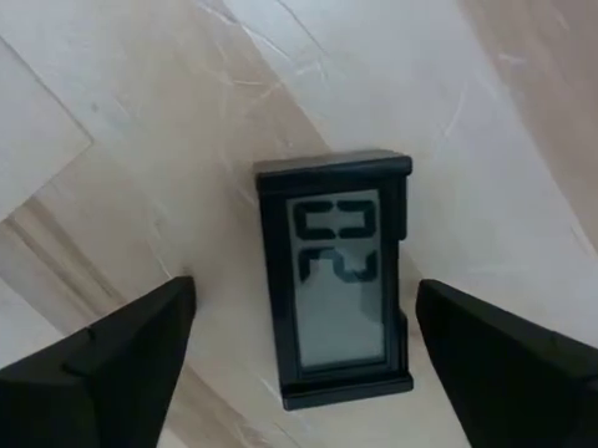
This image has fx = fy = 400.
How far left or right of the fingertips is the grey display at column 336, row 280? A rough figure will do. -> 6 mm right.
